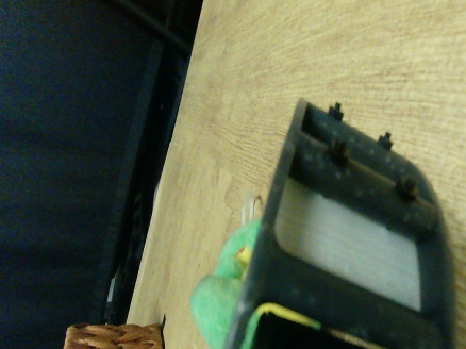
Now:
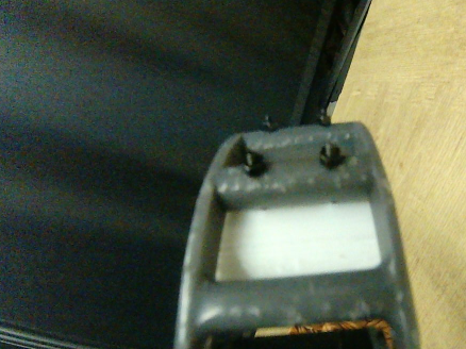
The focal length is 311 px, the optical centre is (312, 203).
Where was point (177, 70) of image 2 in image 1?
[2, 134]
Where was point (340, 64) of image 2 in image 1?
[170, 130]
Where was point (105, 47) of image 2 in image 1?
out of view
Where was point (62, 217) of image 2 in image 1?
out of view
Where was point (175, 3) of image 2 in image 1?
[1, 78]
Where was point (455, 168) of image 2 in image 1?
[189, 216]
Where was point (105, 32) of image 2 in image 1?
out of view
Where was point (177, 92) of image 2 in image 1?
[1, 153]
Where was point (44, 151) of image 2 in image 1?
out of view
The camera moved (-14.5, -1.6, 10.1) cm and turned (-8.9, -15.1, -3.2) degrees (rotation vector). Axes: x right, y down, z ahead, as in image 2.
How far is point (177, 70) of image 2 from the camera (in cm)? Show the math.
Same point in image 1: (2, 134)
Lens distortion: too large to triangulate
Estimated depth ≈ 45.4 cm
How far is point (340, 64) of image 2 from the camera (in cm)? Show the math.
Same point in image 1: (170, 130)
Lens distortion: small
Without the rotation = (170, 130) rotated by (8.9, 15.1, 3.2) degrees = (261, 79)
Shift in x = 261 − 340 = -79 px
Pixels from centre = 261 − 312 = -51 px
Depth = (focal length × move right − pixels from centre × move ahead) / shift = (311 × (-14.5) − (-51) × 10.1) / (-79) = (-4509.5 − (-515.1)) / (-79) = -3994.4 / (-79) = 50.6 cm
